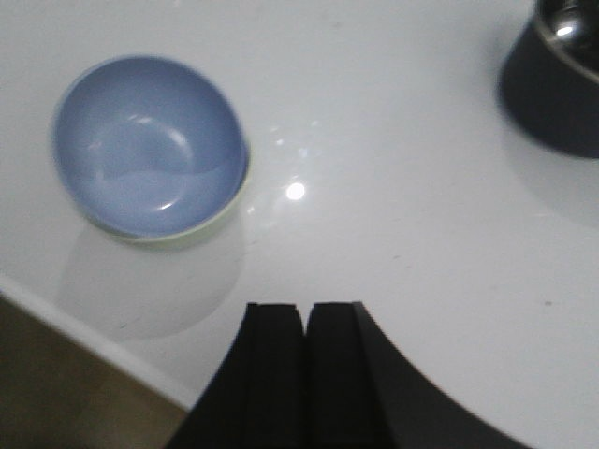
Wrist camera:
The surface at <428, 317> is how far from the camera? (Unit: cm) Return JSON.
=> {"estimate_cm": 36.1}
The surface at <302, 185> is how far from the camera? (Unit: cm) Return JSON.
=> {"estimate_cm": 41.5}
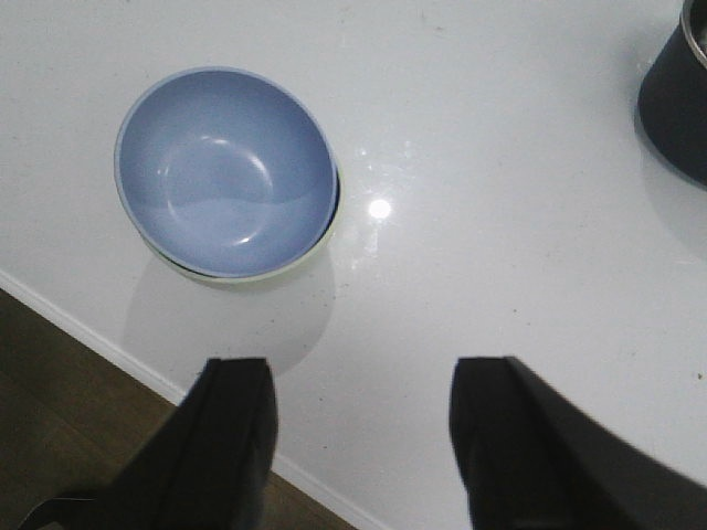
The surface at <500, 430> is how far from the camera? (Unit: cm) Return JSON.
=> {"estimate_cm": 9.4}
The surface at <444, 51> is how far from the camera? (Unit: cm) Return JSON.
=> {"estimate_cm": 49.9}
